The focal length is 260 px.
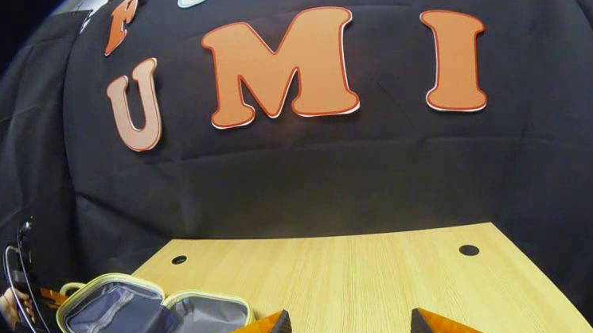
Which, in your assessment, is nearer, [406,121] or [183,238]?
[406,121]

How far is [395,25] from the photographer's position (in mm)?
491

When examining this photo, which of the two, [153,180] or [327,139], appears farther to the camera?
[153,180]

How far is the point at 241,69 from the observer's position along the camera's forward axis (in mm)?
596

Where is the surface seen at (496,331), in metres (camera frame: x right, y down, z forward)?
(0.316, 0.297, 0.234)

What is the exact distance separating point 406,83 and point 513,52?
1.124ft

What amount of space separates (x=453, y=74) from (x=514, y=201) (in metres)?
0.45

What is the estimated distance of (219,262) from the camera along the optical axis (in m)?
0.65

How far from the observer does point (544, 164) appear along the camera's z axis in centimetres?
47.2

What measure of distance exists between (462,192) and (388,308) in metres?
0.41

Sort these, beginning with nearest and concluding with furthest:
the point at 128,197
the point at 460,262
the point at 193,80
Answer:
the point at 460,262, the point at 193,80, the point at 128,197

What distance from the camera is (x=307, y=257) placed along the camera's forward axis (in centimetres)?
61.0

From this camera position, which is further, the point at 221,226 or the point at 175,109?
the point at 221,226

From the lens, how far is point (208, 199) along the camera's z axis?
74.5 centimetres

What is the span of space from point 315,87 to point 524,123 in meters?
0.56

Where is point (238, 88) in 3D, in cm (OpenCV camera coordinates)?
(-15.2, -22.6, 61.4)

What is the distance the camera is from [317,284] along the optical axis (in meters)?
0.50

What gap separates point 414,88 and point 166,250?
0.93m

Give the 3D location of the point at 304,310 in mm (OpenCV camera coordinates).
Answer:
(5, 309, 418)

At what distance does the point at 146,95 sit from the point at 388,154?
0.72 meters

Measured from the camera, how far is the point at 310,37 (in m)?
0.54

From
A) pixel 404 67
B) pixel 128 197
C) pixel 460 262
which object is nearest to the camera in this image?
pixel 460 262

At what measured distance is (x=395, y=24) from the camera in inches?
19.29
